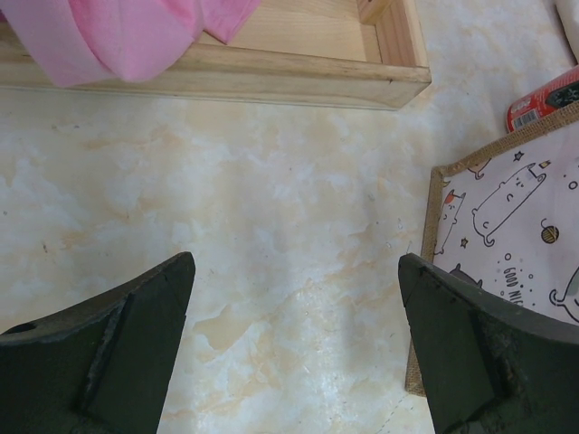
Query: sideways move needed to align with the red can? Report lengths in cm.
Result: 26.7cm to the right
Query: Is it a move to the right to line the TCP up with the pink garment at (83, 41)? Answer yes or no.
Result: no
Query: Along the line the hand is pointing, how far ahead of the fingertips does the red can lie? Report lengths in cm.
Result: around 24.9cm
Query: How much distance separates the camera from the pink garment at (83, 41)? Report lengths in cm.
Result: around 15.0cm
